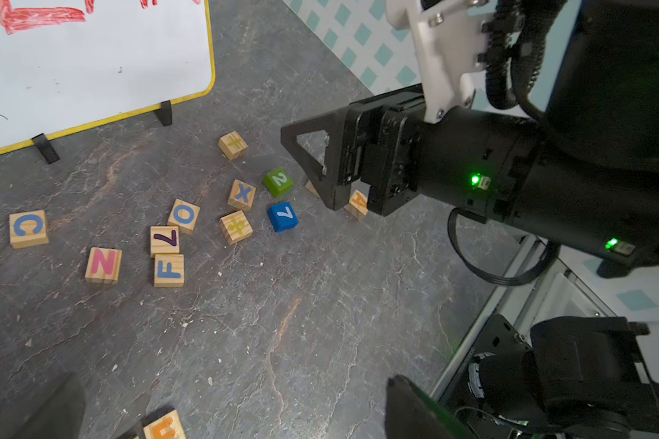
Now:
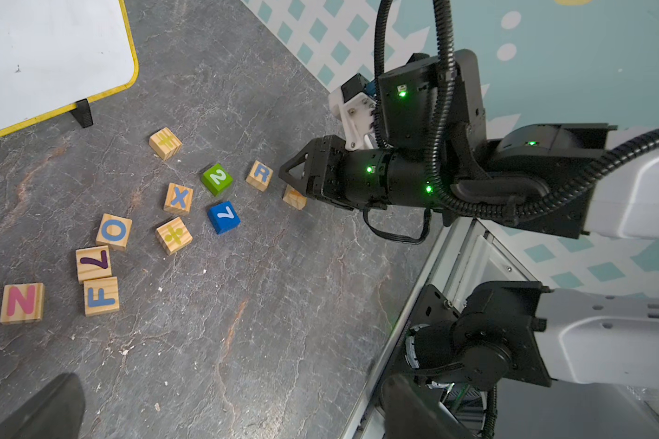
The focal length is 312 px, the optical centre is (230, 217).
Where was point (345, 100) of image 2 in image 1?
moved
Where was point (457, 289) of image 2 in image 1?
[531, 324]
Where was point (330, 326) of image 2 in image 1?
[385, 338]
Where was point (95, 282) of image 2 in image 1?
[165, 256]
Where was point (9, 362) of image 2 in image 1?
[87, 314]
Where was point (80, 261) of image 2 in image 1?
[153, 236]
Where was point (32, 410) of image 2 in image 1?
on the gripper
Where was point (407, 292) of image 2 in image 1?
[472, 318]
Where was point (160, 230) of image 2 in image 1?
[224, 220]
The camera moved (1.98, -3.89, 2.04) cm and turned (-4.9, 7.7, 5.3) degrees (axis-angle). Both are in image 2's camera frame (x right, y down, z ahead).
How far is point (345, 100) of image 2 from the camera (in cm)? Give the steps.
In image 1: it moved, so can't triangulate
Depth by eye ≈ 37.7 cm
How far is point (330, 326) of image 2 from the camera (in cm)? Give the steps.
In image 1: (385, 338)
Lens distortion: small, but non-square pixels can throw off triangulation
Depth by eye ≈ 38.4 cm
